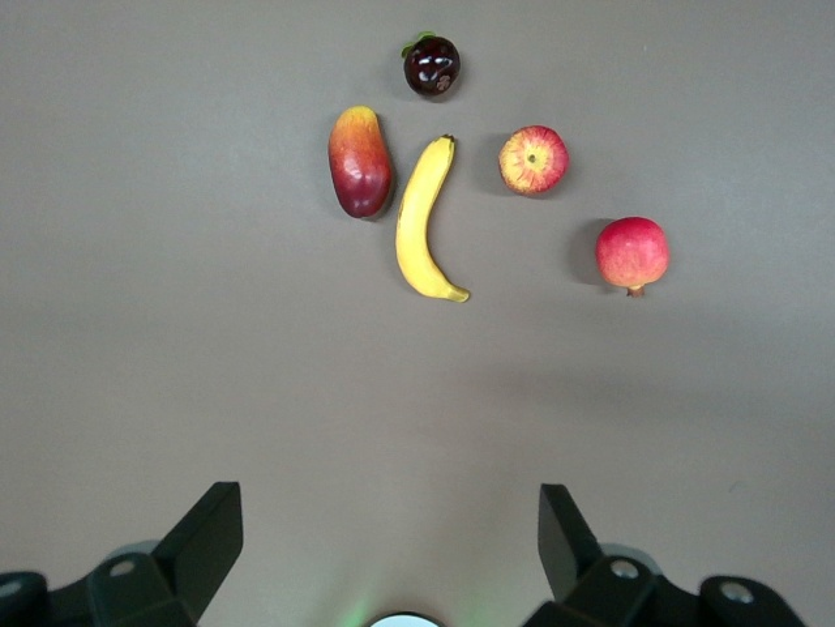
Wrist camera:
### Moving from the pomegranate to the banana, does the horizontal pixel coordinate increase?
no

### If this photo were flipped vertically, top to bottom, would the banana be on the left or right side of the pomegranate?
left

